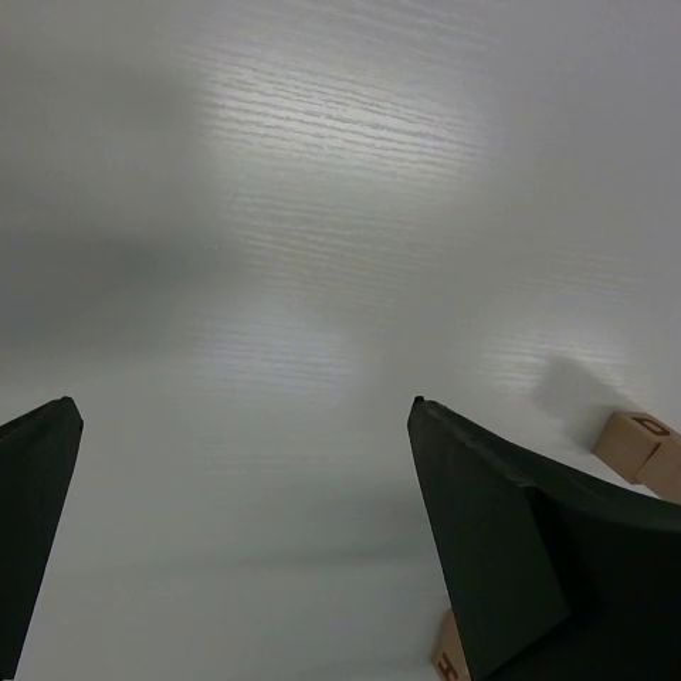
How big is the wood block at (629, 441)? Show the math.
Physical size ≈ 3.9 cm
Endpoints: (611, 467), (649, 414)
Size in pixels = √((649 - 611)² + (467 - 414)²) = 65 px
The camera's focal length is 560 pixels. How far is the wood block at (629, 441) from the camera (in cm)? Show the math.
Depth = focal length · physical size / size in pixels = 560 · 3.9 / 65 = 33.6 cm
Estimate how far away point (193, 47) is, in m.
0.181
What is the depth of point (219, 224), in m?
0.210
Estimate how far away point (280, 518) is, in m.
0.290
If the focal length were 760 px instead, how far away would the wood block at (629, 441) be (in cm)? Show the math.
Depth = focal length · physical size / size in pixels = 760 · 3.9 / 65 = 45.6 cm
